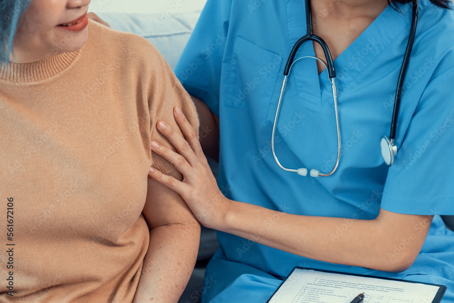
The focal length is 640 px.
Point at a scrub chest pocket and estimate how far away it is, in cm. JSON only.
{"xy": [252, 78], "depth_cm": 103.5}
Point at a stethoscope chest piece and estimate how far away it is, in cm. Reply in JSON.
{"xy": [388, 150], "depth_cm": 89.8}
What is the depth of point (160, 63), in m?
0.905
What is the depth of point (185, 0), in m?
1.404
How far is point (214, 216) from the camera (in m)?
0.972
